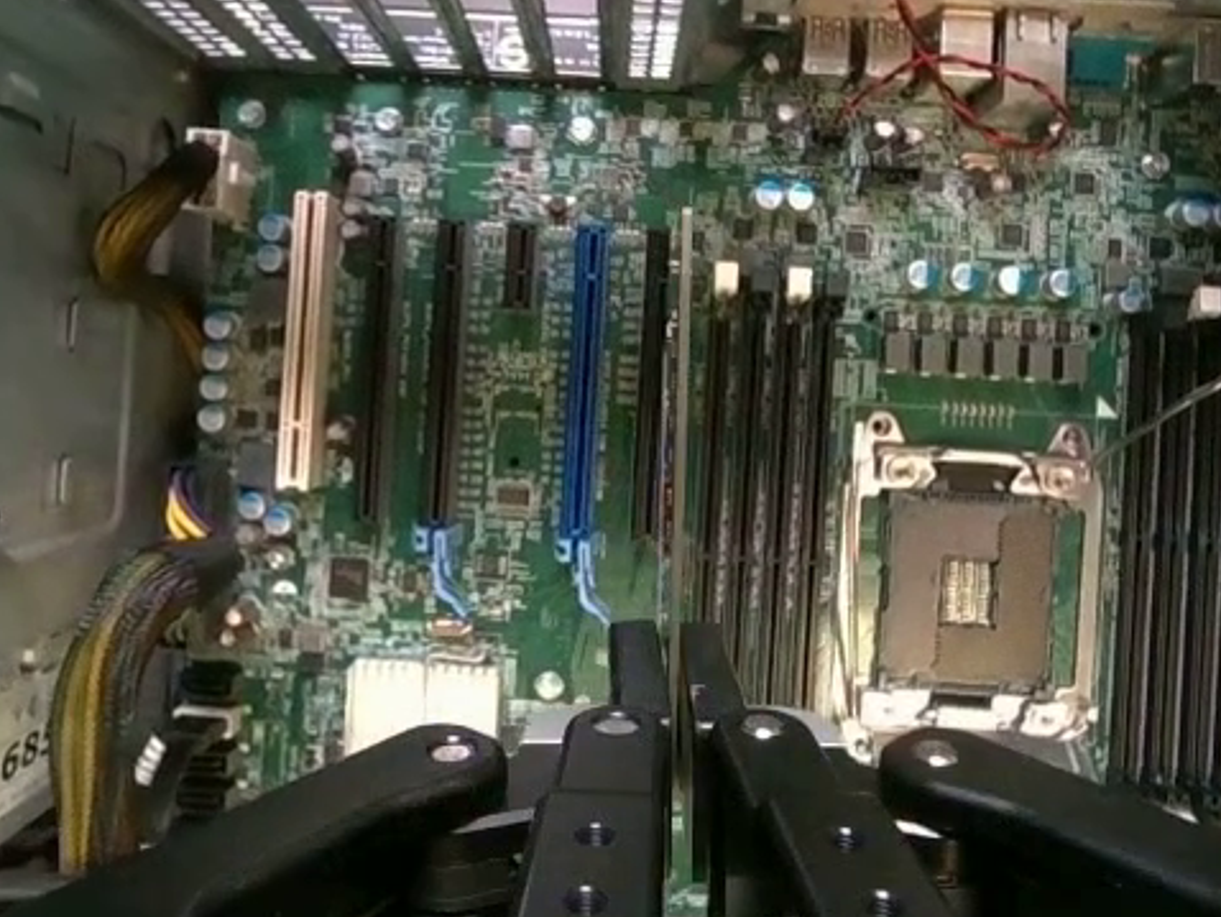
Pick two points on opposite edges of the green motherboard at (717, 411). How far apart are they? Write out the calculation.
Actual span: about 27.0 cm
Endpoints: (210, 424), (1127, 402)
Apparent span = sqrt((1127 - 210)^2 + (424 - 402)^2) = 917 px
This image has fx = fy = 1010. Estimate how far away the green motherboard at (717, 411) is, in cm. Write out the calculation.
Depth = focal length * actual span / apparent span = 1010 * 27.0 / 917 = 29.7 cm
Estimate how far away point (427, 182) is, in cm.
30.3
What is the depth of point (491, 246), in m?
0.302
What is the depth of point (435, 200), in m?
0.302
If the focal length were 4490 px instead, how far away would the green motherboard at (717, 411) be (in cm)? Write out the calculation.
Depth = focal length * actual span / apparent span = 4490 * 27.0 / 917 = 132.2 cm
